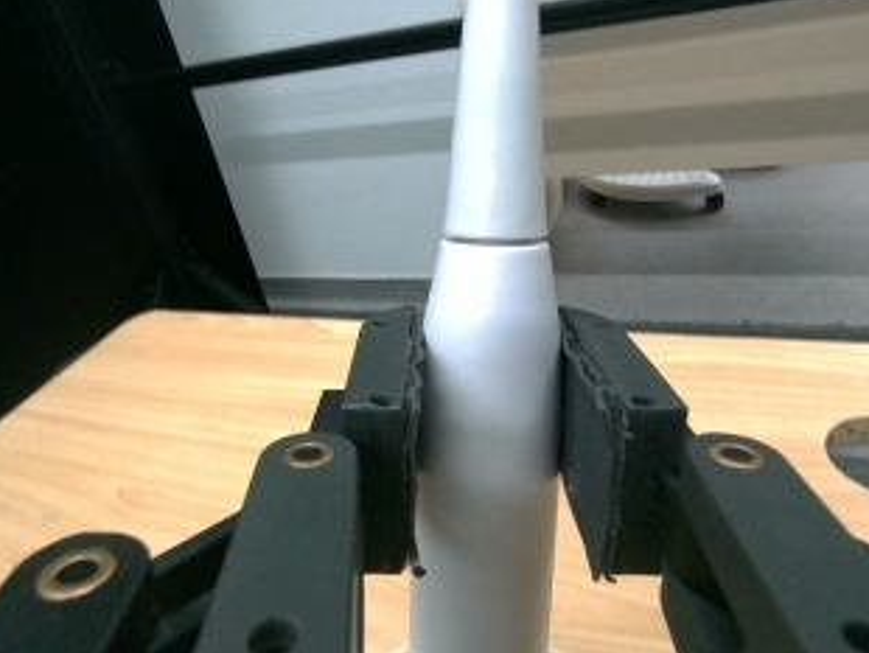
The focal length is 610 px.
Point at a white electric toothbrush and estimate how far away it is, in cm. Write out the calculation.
Pixel: (489, 438)
Edge pixels: (427, 317), (556, 323)
Apparent size = √((556 − 427)² + (323 − 317)²) = 129 px
Real size ≈ 2.0 cm
Depth = focal length × real size / apparent size = 610 × 2.0 / 129 = 9.5 cm
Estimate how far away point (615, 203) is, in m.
1.854
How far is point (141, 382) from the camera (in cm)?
44.7
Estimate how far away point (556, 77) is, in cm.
120.3
